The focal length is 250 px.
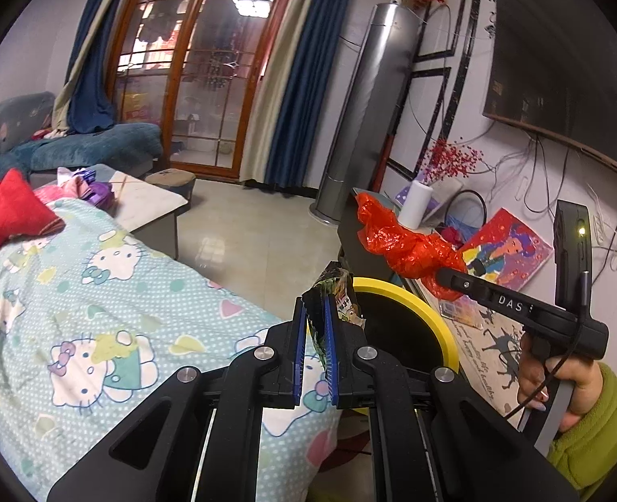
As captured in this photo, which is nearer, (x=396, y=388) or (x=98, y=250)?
(x=396, y=388)

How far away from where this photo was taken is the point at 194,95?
1.763 m

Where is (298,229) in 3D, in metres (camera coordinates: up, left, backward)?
(0.142, 0.068, -1.646)

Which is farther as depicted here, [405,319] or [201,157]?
[201,157]

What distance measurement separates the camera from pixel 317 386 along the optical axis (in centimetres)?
20.2

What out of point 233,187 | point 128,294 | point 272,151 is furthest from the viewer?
point 233,187

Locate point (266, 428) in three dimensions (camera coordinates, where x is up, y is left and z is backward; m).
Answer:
(-0.140, 0.034, -0.157)

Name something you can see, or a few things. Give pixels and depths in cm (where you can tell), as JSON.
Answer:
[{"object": "green sleeve", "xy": [586, 425]}, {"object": "yellow-rimmed black trash bin", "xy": [413, 305], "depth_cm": 43.2}, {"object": "red bag", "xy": [406, 248], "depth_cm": 20.8}, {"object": "cat-print cover", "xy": [90, 312]}, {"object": "dark printed snack wrapper", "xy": [333, 290], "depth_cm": 12.5}]

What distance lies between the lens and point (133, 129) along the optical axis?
4.495 feet

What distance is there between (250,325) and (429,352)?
12.89 inches

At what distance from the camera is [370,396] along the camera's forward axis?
0.064 meters

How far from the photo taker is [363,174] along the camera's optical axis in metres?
1.735

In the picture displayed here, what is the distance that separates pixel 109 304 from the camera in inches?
8.08

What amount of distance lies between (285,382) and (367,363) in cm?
2.6

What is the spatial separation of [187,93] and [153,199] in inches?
68.67

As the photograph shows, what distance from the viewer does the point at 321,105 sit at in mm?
1742

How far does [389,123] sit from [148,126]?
193.8 cm

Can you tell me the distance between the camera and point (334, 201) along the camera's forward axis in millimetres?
1780
